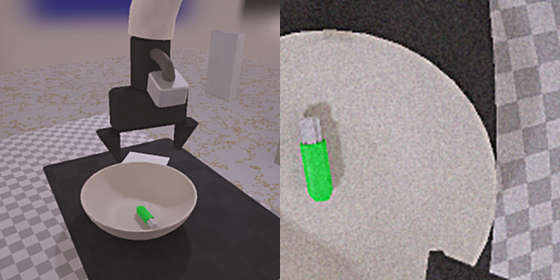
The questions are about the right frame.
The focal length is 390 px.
Please determine how far apart the bowl located at (380,179) and the plug located at (315,160) are.
=> About 4.7 cm apart.
How far off is the point at (557,177) from the point at (375,195)?
=> Approximately 14.1 cm.
Between the point at (408,53) and the point at (324,262), what's closest to the camera?
=> the point at (408,53)
10 cm: is the plug located at (315,160) farther than that from the camera? Yes or no?
=> Yes
What depth does the camera see the bowl located at (380,179) at?
=> I'd estimate 25.2 cm.
What depth does the camera see the point at (428,133) at?
=> That's 23.5 cm.
